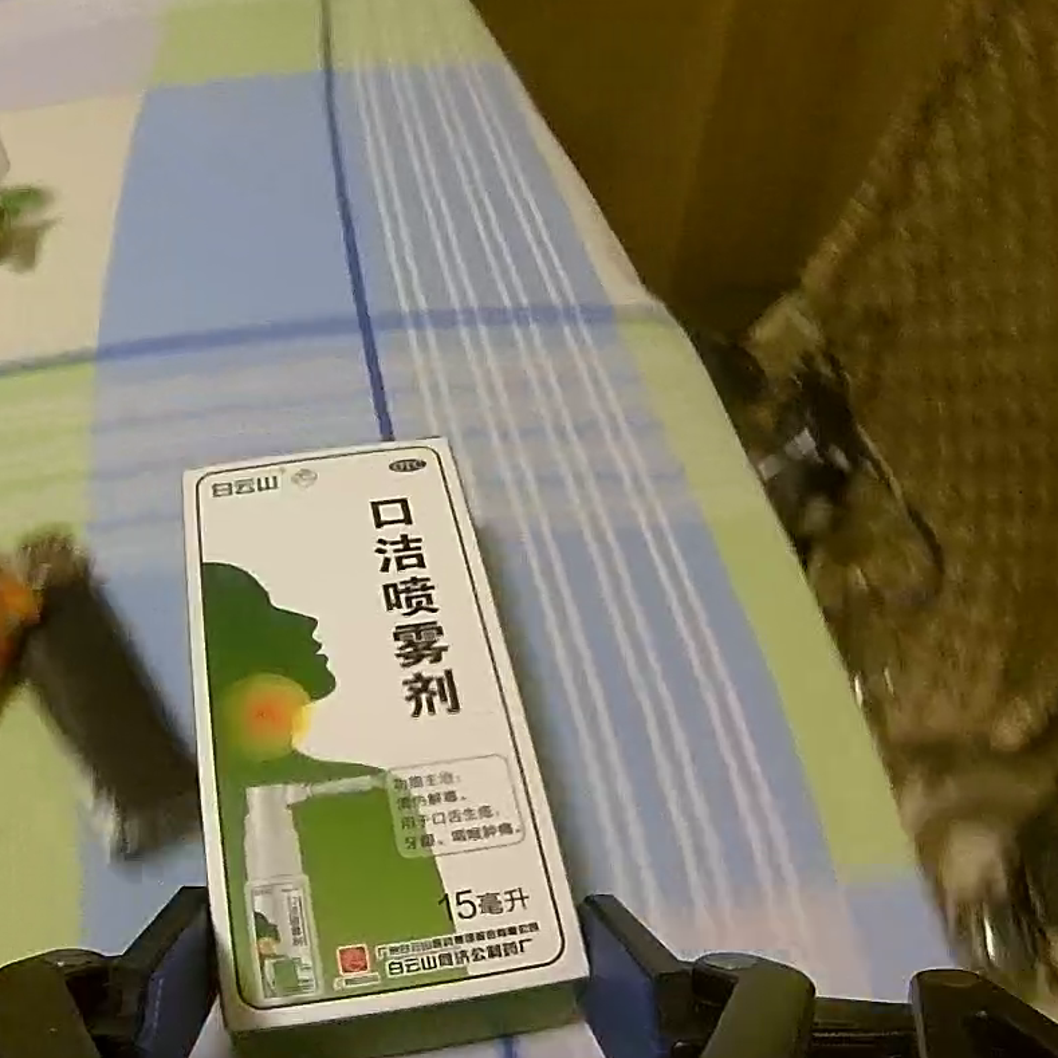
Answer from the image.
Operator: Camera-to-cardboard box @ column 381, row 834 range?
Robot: 142 mm
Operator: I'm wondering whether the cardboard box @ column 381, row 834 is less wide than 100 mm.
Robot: yes
